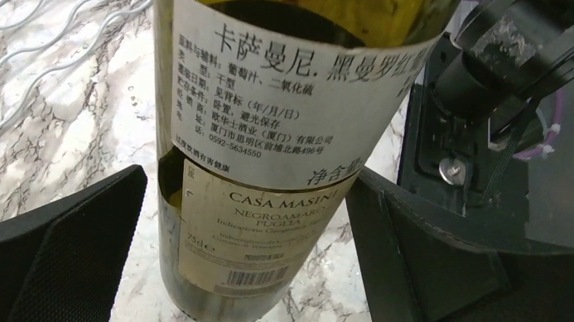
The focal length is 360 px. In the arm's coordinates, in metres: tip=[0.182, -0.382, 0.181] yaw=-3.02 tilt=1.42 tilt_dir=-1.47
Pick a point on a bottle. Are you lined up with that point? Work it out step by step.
Bottle: at (305, 9)
Where the gripper would land, going straight down: (243, 172)
Error right in the image ~ 0.005 m
Error up in the image ~ -0.009 m (as if seen from straight overhead; perspective puts the point's pixel above the landing spot)
Image right, in the arm's axes = (cos(yaw), sin(yaw)) = (cos(-3.02), sin(-3.02)) = (-0.993, -0.121)
Image up, in the arm's axes = (-sin(yaw), cos(yaw)) = (0.121, -0.993)
Move = error right * image right + error up * image up = 0.005 * (-0.993, -0.121) + (-0.009) * (0.121, -0.993) = (-0.006, 0.008) m
New position = tip + move = (0.182, -0.382) + (-0.006, 0.008) = (0.176, -0.374) m
Length of the move = sqrt((-0.006)**2 + 0.008**2) = 0.010 m
Lined up (within 0.02 m)? 0.010 < 0.02, so yes
